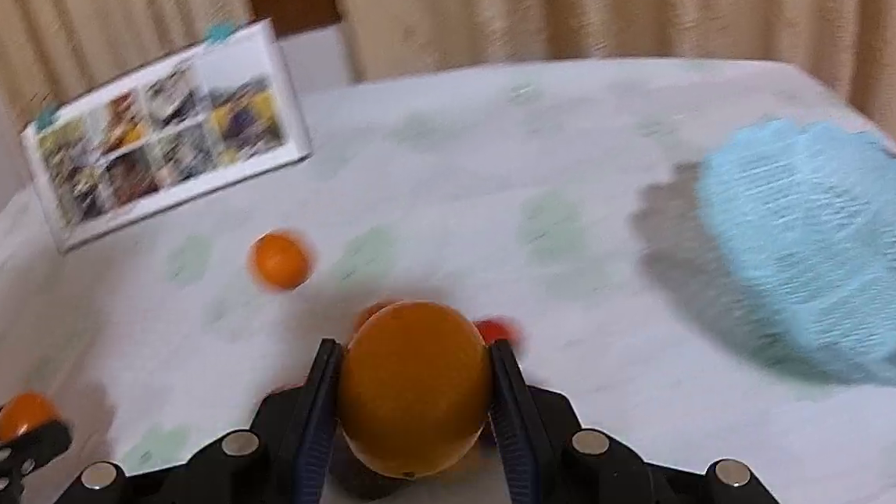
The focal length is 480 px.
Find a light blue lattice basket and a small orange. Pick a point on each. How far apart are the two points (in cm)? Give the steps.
Light blue lattice basket: at (804, 205), depth ≈ 24.0 cm
Small orange: at (279, 255), depth ≈ 29.1 cm
Gap in the image plane ≈ 34.4 cm
Depth gap = 29.1 - 24.0 = 5.1 cm
Straight-line distance = sqrt(gap in the image plane^2 + depth gap^2) = sqrt(34.4^2 + 5.1^2) = 34.8 cm
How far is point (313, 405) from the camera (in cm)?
9.0
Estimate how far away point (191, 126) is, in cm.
41.9
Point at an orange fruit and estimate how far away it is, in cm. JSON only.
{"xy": [413, 392], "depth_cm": 9.7}
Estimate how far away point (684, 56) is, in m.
0.598
